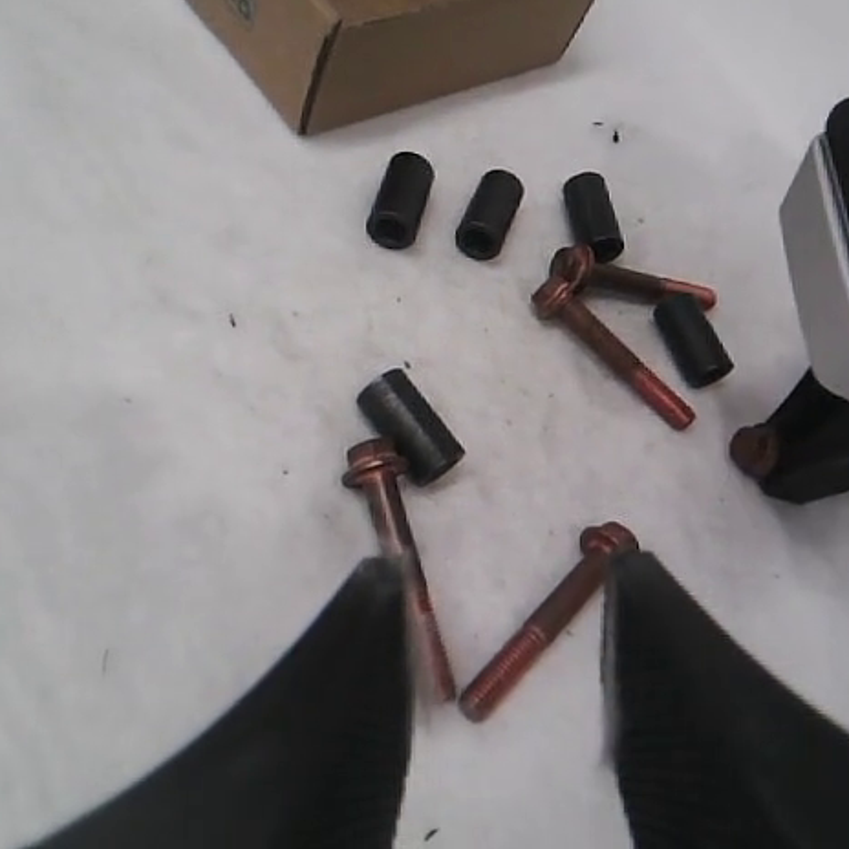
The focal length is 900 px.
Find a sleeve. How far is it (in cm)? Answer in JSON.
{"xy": [410, 423], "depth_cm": 26.6}
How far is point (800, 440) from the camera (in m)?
0.302
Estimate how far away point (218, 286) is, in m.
0.280
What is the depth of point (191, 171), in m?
0.299
